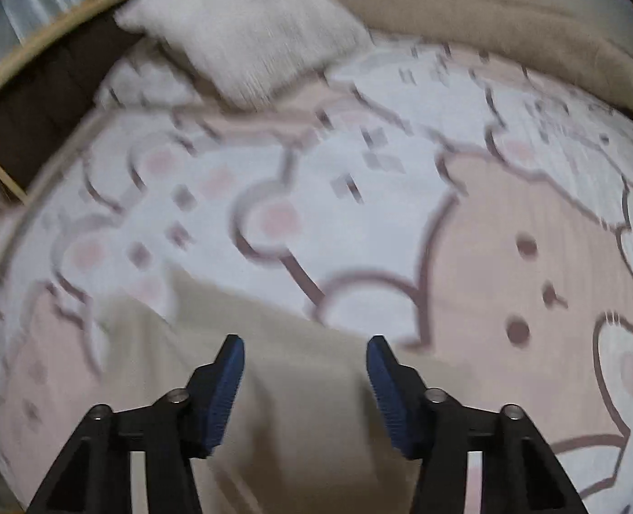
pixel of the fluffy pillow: column 249, row 35
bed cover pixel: column 395, row 212
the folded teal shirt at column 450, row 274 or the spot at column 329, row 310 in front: Folded teal shirt not visible
